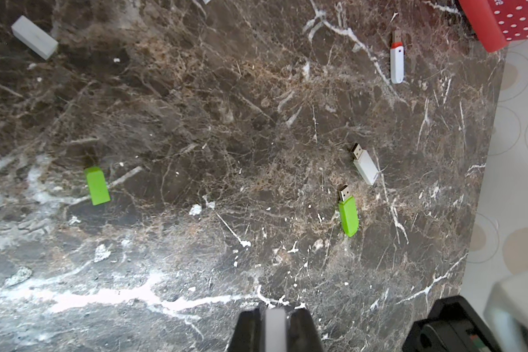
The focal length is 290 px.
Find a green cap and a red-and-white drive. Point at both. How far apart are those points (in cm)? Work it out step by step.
Green cap: pixel (97, 186), depth ≈ 15.9 cm
Red-and-white drive: pixel (396, 58), depth ≈ 33.7 cm
Gap across the image ≈ 26.6 cm
Depth gap = 33.7 − 15.9 = 17.8 cm
Straight-line distance = √(gap across the image² + depth gap²) = √(26.6² + 17.8²) = 32.0 cm
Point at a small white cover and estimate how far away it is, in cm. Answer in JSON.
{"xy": [275, 346], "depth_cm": 7.7}
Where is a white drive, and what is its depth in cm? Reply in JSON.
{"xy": [364, 165], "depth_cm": 32.5}
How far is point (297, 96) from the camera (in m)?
0.262
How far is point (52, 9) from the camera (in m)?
0.152
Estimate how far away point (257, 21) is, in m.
0.227
